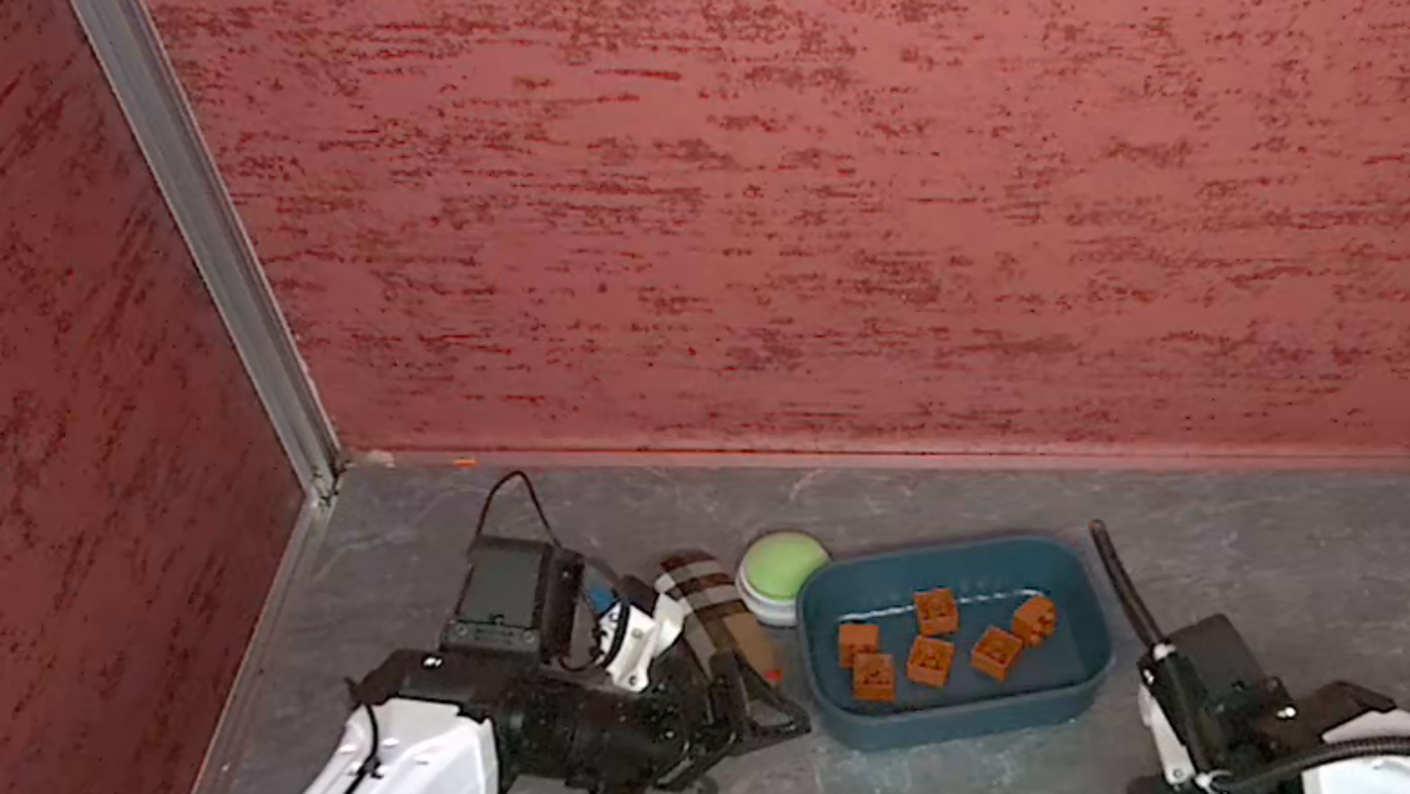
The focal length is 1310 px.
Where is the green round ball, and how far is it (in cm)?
(769, 575), 112.5 cm
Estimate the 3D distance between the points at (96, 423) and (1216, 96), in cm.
85.6
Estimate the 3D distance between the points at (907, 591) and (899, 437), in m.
0.21
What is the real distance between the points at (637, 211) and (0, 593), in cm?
52.9
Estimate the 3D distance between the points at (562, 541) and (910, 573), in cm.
32.1
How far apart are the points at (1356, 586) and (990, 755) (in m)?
0.38
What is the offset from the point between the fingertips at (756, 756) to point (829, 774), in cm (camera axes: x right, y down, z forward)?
3.9, 3.7, 17.4
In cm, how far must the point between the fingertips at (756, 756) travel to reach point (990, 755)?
24.7
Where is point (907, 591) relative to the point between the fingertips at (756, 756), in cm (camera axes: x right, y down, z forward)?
10.2, -10.7, 26.2
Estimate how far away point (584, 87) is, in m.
0.98
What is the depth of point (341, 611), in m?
1.14
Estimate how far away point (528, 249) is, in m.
1.10
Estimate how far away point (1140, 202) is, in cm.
106.1
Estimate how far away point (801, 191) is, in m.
1.06
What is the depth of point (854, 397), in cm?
123.2
